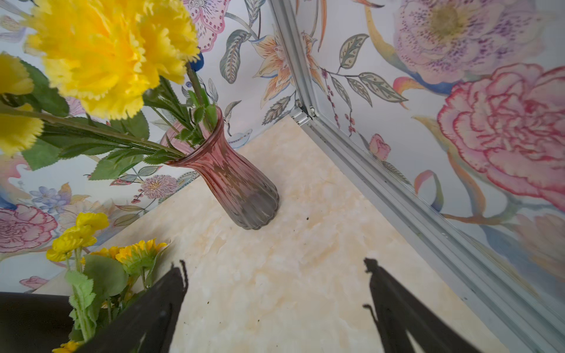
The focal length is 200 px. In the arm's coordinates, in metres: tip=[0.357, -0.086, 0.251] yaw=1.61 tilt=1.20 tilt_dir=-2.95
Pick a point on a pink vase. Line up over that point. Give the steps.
Pink vase: at (244, 190)
Spot straight below the gripper: (343, 324)
Gap right in the picture: about -0.106 m
Gap up in the picture: about 0.157 m
Picture right, in the arm's axes = (cos(yaw), sin(yaw)) = (cos(1.61), sin(1.61)) = (-0.039, 0.999)
Picture up, in the arm's axes = (-sin(yaw), cos(yaw)) = (-0.999, -0.039)
Move = gap right * picture right + gap up * picture up = -0.106 * (-0.039, 0.999) + 0.157 * (-0.999, -0.039) = (-0.153, -0.112) m
New position = tip + move = (0.357, -0.086) + (-0.153, -0.112) = (0.204, -0.198) m
Distance to move = sqrt((-0.153)^2 + (-0.112)^2) = 0.190 m
Lined up already (within 0.02 m)? 0.190 >= 0.02, so no
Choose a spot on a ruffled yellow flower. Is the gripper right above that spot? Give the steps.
Ruffled yellow flower: at (109, 44)
Spot straight below the gripper: (343, 324)
Gap right in the picture: about -0.040 m
Gap up in the picture: about 0.071 m
Picture right, in the arm's axes = (cos(yaw), sin(yaw)) = (cos(1.61), sin(1.61)) = (-0.039, 0.999)
Picture up, in the arm's axes = (-sin(yaw), cos(yaw)) = (-0.999, -0.039)
Move = gap right * picture right + gap up * picture up = -0.040 * (-0.039, 0.999) + 0.071 * (-0.999, -0.039) = (-0.069, -0.043) m
New position = tip + move = (0.357, -0.086) + (-0.069, -0.043) = (0.288, -0.129) m
Distance to move = sqrt((-0.069)^2 + (-0.043)^2) = 0.081 m
Lined up (within 0.02 m)? 0.081 >= 0.02, so no
